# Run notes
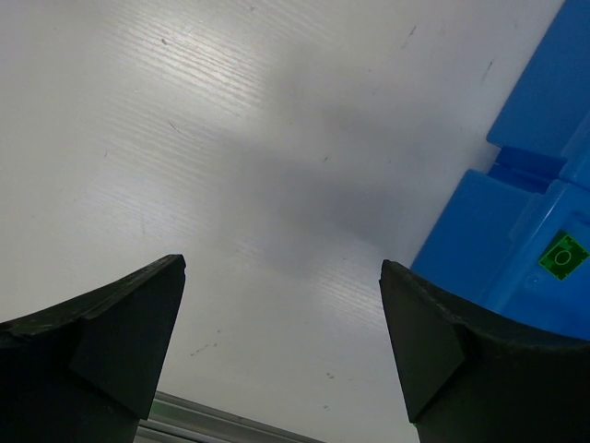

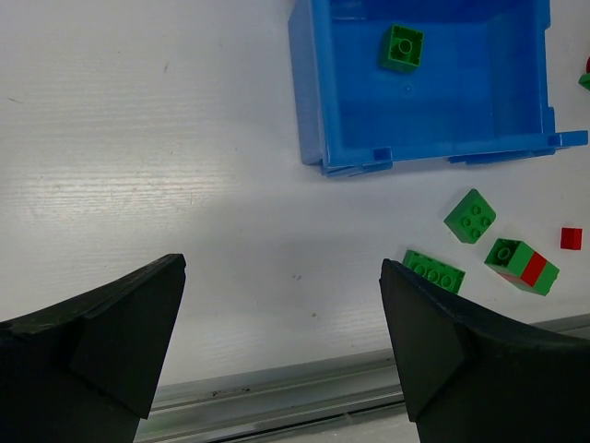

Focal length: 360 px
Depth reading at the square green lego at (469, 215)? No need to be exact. 14 in
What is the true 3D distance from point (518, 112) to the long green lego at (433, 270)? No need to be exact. 7 in
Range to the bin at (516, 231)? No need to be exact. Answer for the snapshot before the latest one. 8 in
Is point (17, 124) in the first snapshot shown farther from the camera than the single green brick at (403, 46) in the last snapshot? No
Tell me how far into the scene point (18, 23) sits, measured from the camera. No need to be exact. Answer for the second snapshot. 11 in
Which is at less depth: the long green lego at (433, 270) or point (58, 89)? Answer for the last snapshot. Point (58, 89)
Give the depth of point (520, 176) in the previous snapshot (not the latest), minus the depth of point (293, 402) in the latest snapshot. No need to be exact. -4 in
